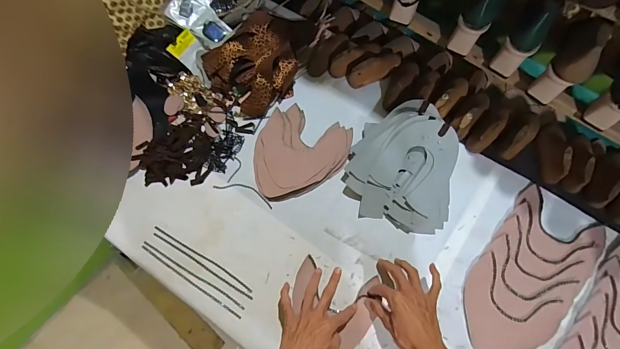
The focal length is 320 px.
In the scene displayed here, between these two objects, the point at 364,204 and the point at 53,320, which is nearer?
the point at 364,204

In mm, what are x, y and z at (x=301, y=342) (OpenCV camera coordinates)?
(-12, 252, 485)

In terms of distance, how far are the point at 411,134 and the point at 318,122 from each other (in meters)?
0.208

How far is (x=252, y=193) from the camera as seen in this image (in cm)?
67.1

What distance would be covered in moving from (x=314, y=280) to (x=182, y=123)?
449mm

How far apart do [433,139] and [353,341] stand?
394mm

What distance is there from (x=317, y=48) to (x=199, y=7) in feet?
0.992

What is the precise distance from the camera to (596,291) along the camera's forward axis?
0.585 m

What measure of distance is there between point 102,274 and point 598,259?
161.2 cm

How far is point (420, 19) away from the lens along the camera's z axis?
0.683 metres

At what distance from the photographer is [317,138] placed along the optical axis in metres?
0.713

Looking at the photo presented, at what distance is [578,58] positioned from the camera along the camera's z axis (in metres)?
0.531

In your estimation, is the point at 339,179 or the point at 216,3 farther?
the point at 216,3

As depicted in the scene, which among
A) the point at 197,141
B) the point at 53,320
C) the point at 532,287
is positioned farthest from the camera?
the point at 53,320

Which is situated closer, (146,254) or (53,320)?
(146,254)

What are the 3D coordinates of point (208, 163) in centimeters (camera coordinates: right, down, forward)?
(-22.0, -2.5, 70.1)

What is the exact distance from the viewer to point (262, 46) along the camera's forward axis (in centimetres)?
71.7

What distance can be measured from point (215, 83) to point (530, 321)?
77.9 cm

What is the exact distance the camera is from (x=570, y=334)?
56.4cm

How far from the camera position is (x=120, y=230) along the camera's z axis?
64.1cm

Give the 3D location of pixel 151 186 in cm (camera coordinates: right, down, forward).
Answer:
(-33.4, 2.6, 68.3)

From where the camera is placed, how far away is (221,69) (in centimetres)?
72.2

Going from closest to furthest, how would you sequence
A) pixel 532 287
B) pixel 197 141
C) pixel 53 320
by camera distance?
1. pixel 532 287
2. pixel 197 141
3. pixel 53 320
